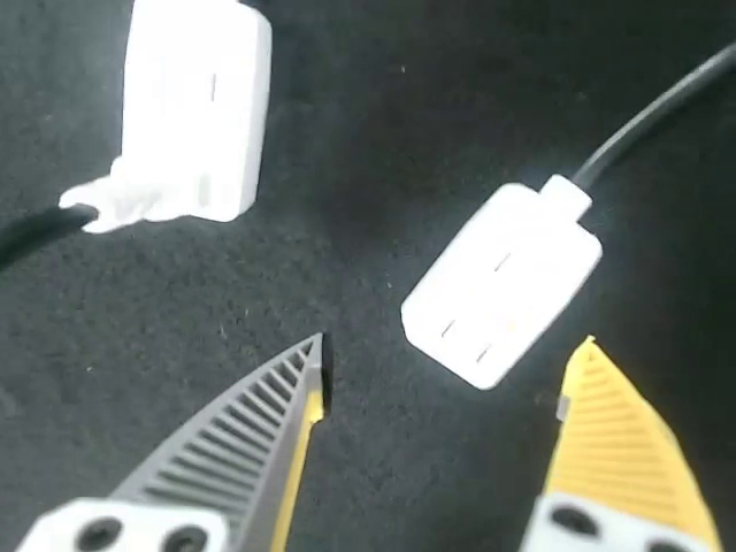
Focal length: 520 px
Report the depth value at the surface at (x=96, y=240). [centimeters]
About 15.3 cm.
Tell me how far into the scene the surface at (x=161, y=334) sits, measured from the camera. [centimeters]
It's about 16.2 cm away.
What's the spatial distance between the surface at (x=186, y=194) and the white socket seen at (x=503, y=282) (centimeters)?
Approximately 7.7 cm.
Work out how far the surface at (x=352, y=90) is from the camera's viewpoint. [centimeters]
Its depth is about 13.8 cm.
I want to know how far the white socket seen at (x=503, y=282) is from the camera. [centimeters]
It's roughly 13.0 cm from the lens.
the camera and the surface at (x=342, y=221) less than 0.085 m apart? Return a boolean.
False
